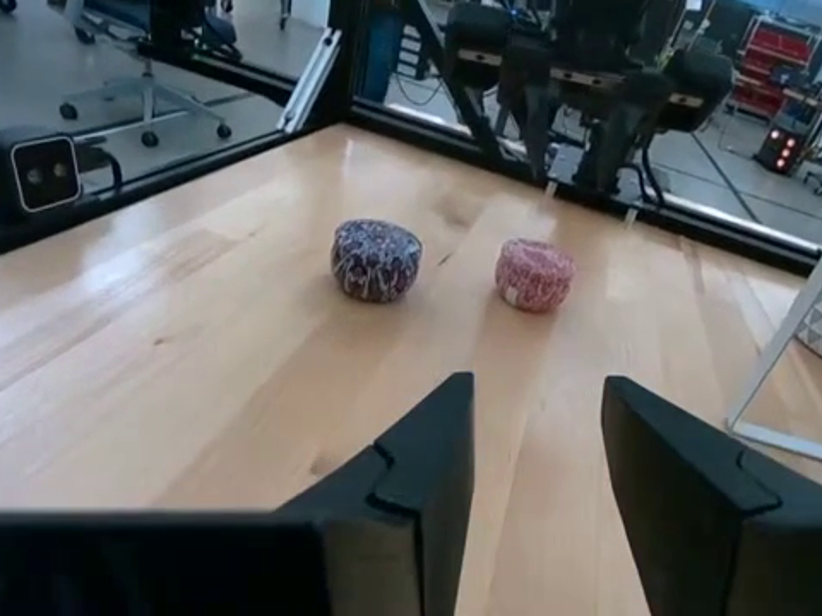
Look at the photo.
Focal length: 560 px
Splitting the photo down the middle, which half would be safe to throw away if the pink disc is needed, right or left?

left

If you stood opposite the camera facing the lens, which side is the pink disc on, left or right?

left

